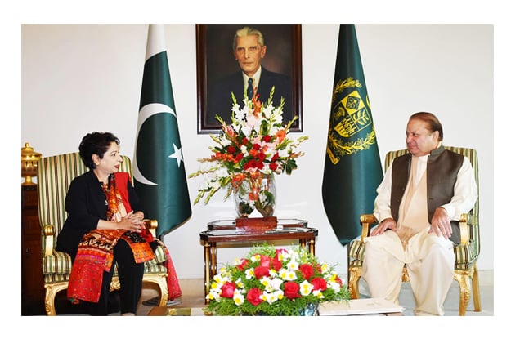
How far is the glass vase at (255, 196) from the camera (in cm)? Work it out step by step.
Endpoints: (261, 174), (261, 216)
Real size ≈ 29.0 cm
Size in pixels = 216 - 174 = 42 px
Focal length ≈ 600 px
Depth = focal length × real size / size in pixels = 600 × 29.0 / 42 = 414.3 cm
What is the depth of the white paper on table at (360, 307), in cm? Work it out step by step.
Endpoints: (318, 309), (400, 305)
Real size ≈ 36.4 cm
Size in pixels = √((400 - 318)² + (309 - 305)²) = 82 px
Depth = focal length × real size / size in pixels = 600 × 36.4 / 82 = 266.3 cm
